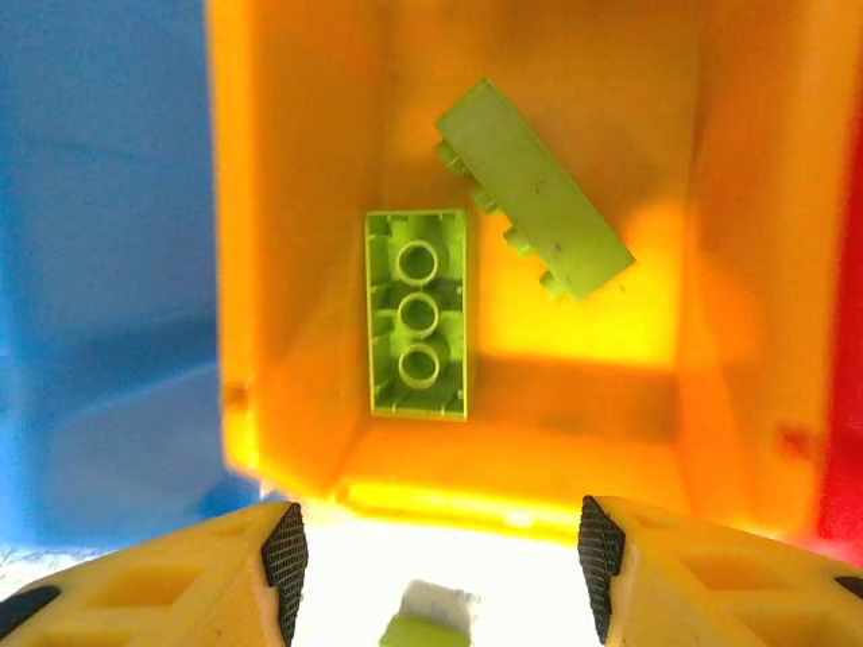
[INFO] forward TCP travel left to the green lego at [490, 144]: 8 centimeters
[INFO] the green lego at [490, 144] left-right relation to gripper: Right
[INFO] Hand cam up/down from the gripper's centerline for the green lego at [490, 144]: Up
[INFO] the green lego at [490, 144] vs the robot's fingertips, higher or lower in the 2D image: Higher
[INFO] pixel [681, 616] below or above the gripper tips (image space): Below
